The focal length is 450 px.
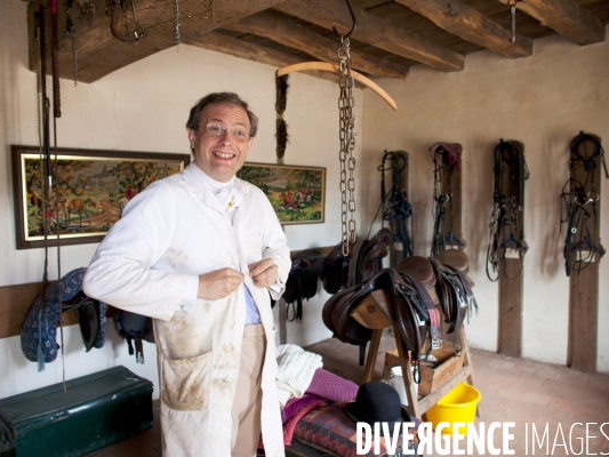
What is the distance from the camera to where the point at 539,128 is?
376 cm

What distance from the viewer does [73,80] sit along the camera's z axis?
2.76 metres

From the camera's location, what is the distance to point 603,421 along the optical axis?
2.82 m

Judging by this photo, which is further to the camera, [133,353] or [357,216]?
[357,216]

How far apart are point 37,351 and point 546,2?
353 cm

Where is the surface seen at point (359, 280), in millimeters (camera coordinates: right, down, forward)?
(457, 433, 3769)

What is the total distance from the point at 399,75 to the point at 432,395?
10.2ft

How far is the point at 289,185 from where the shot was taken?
4.16 metres

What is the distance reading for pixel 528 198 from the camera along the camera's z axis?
384cm

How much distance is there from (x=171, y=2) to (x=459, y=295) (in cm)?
216

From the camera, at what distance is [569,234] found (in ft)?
11.6

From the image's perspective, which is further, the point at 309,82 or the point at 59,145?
the point at 309,82

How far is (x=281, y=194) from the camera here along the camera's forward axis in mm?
4089

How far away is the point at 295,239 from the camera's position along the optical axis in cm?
425

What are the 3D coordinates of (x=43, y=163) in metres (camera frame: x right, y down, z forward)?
(-1.48, -0.37, 2.61)

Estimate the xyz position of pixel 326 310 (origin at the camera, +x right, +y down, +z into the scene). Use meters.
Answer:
(0.13, 0.47, 2.62)

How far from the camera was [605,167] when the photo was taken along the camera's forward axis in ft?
11.3

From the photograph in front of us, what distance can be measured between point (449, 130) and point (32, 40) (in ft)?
11.1

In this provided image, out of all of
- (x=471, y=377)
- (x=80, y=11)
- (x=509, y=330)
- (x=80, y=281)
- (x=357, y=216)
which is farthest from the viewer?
(x=357, y=216)

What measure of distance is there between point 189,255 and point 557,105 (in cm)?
344

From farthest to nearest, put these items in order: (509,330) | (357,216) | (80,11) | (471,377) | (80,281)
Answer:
(357,216) > (509,330) > (471,377) > (80,281) > (80,11)

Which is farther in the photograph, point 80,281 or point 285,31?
point 285,31

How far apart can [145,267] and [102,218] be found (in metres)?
1.70
